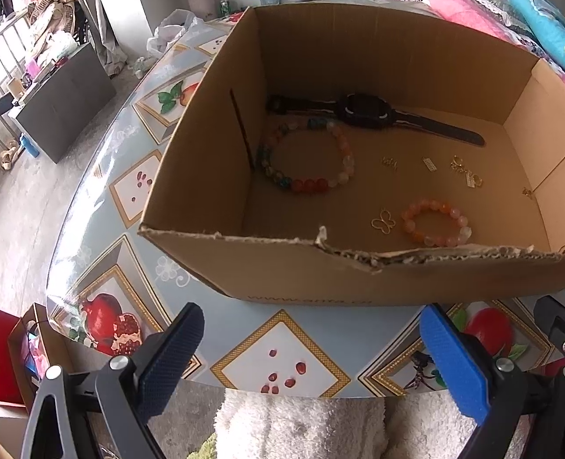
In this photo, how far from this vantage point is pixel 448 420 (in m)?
0.160

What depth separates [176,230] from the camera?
109 millimetres

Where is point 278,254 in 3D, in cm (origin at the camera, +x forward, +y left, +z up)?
(8.6, 0.1, -0.8)

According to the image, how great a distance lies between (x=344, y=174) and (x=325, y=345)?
13.5 centimetres

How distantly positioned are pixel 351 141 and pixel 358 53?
0.091 metres

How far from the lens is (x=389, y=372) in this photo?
0.504 ft

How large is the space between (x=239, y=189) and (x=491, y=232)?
0.218 metres

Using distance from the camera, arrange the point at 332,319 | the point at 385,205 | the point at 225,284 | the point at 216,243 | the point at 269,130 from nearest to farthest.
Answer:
the point at 216,243 → the point at 225,284 → the point at 332,319 → the point at 385,205 → the point at 269,130

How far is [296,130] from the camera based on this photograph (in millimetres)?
248

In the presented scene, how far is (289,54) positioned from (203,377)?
0.287 metres

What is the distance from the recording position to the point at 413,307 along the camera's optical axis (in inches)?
6.74

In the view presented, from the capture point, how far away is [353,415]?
167mm

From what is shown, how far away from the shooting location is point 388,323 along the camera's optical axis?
169 mm

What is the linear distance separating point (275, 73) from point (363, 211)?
16.7 centimetres

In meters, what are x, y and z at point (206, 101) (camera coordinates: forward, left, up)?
(0.129, 0.042, 0.068)

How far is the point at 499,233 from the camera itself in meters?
0.184

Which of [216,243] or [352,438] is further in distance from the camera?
[352,438]

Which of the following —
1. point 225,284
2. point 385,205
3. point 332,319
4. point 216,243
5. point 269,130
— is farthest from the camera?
point 269,130

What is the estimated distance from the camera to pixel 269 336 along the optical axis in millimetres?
175

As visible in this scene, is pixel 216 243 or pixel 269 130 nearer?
pixel 216 243

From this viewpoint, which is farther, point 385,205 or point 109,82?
point 109,82

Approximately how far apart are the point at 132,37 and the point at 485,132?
6.296 feet

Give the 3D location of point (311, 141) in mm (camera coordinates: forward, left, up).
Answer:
(241, -26, 82)
